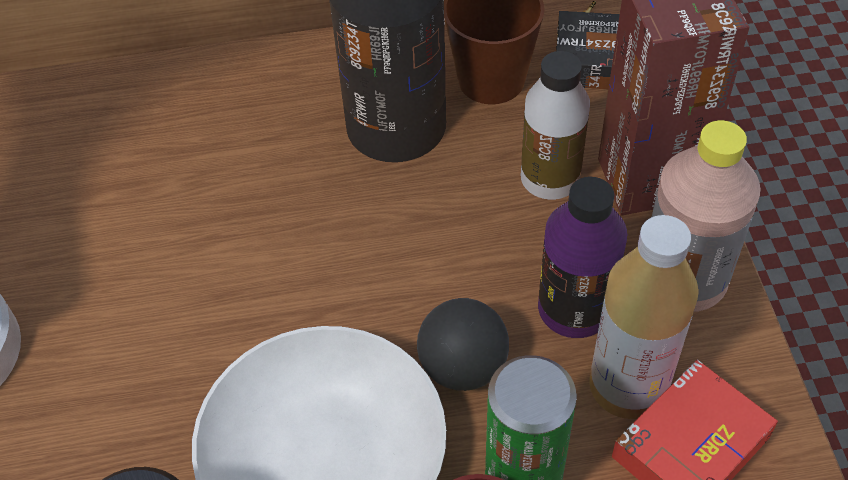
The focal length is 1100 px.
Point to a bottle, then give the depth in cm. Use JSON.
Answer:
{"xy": [555, 127], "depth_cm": 84.4}

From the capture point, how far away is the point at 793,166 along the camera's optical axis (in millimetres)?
1716

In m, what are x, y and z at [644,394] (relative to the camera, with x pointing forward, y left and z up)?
(0.766, -0.153, -0.107)

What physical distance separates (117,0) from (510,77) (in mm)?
480

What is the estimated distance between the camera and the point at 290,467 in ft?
2.550

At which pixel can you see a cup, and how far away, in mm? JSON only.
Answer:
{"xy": [492, 60], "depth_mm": 923}

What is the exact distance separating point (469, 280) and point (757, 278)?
0.225 metres

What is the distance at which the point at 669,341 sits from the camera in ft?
2.334

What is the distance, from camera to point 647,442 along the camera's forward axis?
75.4 cm

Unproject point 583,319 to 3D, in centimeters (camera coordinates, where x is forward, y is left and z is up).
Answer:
(81.4, -11.8, -5.9)

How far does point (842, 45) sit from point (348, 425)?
54.88 inches

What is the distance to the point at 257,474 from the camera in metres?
0.774

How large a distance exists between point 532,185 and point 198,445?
13.56 inches

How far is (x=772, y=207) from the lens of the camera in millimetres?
1670

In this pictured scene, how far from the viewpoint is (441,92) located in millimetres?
914

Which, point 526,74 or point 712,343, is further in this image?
point 526,74

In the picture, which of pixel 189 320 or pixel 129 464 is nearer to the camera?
pixel 129 464

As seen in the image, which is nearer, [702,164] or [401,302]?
[702,164]

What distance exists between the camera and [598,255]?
0.755 m
